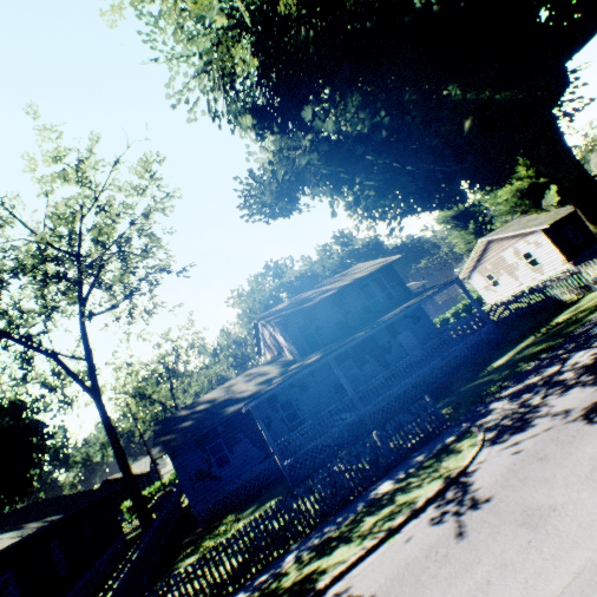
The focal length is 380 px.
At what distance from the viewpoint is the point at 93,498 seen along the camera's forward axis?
24.1 metres

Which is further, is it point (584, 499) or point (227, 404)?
point (227, 404)

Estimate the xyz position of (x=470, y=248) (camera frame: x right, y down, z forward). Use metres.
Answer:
(20.71, -6.26, 47.11)

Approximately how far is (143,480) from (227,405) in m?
52.0

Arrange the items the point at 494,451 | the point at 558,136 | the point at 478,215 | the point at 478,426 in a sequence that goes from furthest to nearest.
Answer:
the point at 478,215 → the point at 558,136 → the point at 478,426 → the point at 494,451

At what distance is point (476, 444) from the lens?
447 inches

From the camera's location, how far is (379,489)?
40.3 feet

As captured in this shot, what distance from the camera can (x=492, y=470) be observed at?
966 centimetres

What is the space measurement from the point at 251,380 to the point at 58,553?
14.1m

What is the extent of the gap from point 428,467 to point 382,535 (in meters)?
2.94

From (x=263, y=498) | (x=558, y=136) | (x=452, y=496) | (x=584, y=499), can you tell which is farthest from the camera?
(x=558, y=136)

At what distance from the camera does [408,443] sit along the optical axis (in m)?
15.2

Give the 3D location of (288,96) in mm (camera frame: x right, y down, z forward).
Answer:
(-550, -10505, 18882)

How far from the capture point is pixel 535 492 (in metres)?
7.92

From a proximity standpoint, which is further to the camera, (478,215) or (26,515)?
(478,215)

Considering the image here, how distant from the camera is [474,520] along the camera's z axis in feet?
26.8

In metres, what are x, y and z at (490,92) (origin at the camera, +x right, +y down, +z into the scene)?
(8.57, -9.30, 17.00)

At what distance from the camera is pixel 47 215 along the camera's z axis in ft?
79.5

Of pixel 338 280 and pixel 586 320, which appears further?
pixel 338 280

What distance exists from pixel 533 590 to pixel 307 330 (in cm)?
2158

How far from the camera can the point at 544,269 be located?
1347 inches

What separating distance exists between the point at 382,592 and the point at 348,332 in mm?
19259

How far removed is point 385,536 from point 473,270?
1436 inches
